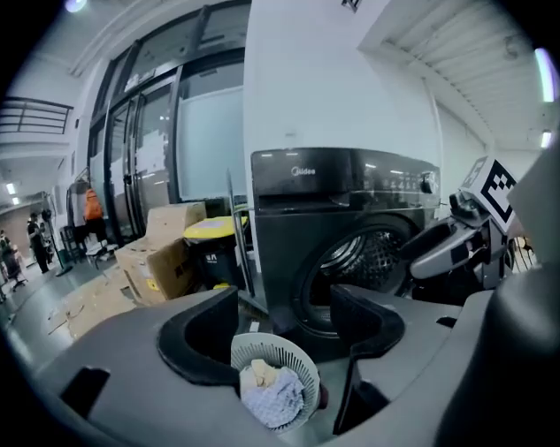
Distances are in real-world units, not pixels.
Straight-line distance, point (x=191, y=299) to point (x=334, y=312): 3.6 inches.
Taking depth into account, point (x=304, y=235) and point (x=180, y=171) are 68.8 inches apart.
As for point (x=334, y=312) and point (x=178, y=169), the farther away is point (x=178, y=169).
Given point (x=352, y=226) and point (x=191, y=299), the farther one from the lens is point (x=352, y=226).
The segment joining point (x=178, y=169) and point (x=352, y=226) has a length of 72.6 inches.
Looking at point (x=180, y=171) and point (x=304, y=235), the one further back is point (x=180, y=171).
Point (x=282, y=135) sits 37.6 inches from the camera.
